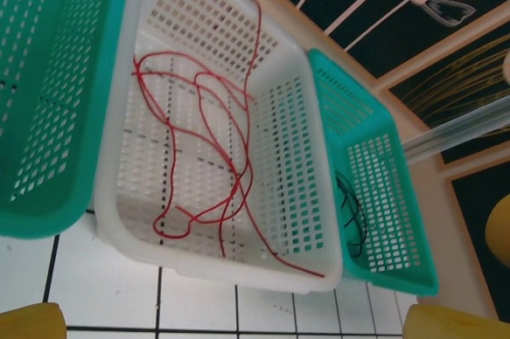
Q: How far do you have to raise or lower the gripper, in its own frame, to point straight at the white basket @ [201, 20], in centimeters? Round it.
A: 8 centimeters up
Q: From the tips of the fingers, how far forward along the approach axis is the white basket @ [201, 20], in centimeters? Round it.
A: 42 centimeters
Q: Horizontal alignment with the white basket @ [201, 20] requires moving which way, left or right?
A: left
